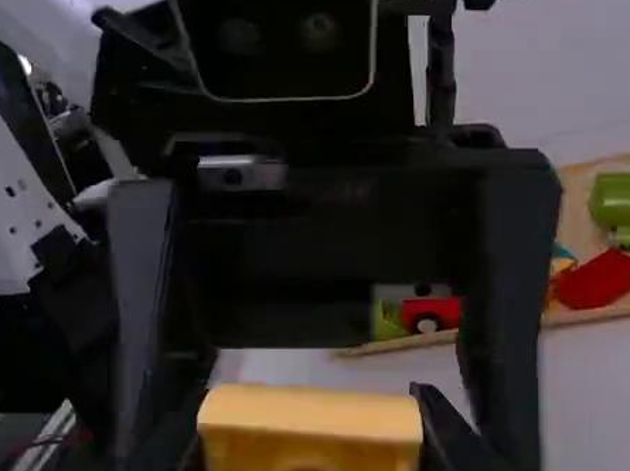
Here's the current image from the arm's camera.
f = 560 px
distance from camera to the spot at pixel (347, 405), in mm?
78 mm from the camera.

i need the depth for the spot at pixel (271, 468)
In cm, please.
I'd say 7.7 cm.

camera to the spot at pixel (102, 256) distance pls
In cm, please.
That's 43.4 cm.

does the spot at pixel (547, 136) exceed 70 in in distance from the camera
nope

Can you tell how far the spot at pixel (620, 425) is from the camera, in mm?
Around 370 mm.

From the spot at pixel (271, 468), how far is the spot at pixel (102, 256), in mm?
Roughly 392 mm.

